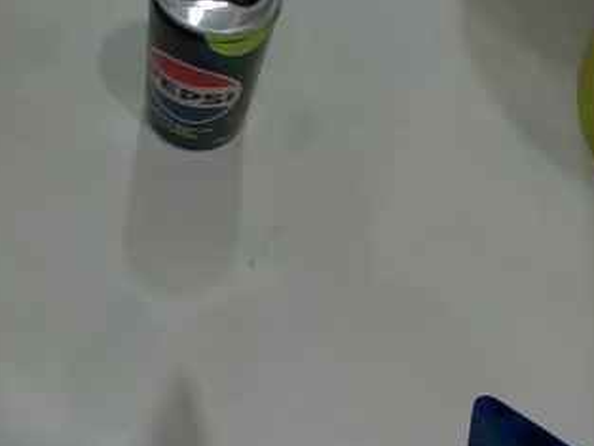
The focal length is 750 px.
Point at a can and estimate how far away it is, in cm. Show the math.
Position in the image: (215, 10)
Endpoints: (148, 35), (269, 40)
Size in the image = √((269 - 148)² + (40 - 35)²) = 121 px
Real size ≈ 4.8 cm
Distance from the camera = focal length × real size / size in the image = 750 × 4.8 / 121 = 29.8 cm
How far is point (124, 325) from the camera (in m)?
0.332
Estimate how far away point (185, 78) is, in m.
0.306
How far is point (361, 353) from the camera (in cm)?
33.9
